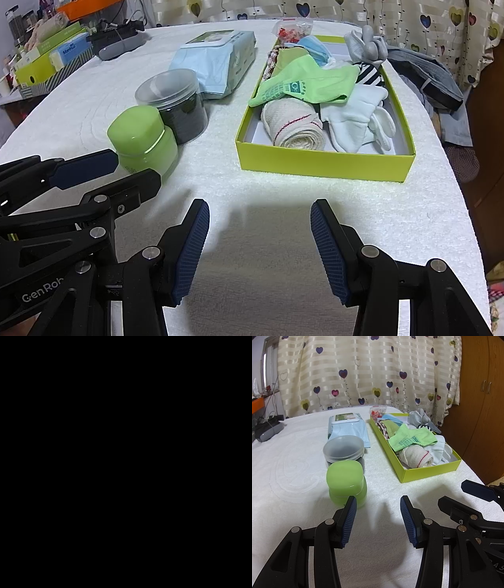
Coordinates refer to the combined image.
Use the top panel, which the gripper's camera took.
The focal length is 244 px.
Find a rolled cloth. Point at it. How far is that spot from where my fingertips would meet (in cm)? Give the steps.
Where the fingertips would meet: pixel (259, 211), depth ≈ 12.9 cm
Rolled cloth: pixel (293, 125), depth ≈ 18.5 cm
Forward = object depth − fingertip depth = 18.5 − 12.9 = 5.6 cm
Right of the fingertips ≈ 2.6 cm
Down from the fingertips ≈ -5.0 cm
Straight-line distance = √(forward² + right² + down²) = √(5.6² + 2.6² + (-5.0)²) = 7.9 cm
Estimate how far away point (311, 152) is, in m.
0.18
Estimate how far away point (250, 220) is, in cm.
18.1
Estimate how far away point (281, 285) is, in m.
0.14
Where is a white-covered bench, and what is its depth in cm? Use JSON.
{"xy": [259, 313], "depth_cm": 12.9}
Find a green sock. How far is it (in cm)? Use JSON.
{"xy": [307, 86], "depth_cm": 21.2}
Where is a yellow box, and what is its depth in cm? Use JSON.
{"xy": [322, 162], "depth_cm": 18.9}
